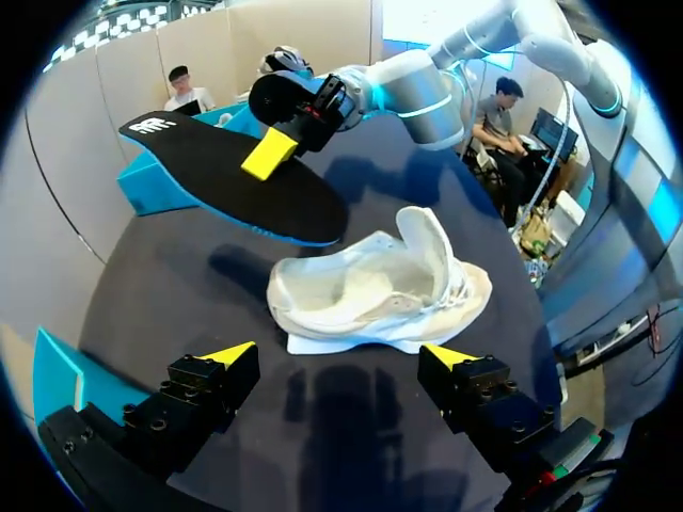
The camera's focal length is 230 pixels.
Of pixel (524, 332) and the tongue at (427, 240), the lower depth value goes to the tongue at (427, 240).
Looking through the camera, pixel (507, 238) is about 38.5 centimetres away.
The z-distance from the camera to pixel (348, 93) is 23.1 centimetres.
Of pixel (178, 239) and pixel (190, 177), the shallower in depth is pixel (190, 177).
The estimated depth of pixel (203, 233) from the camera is 39.1 centimetres.
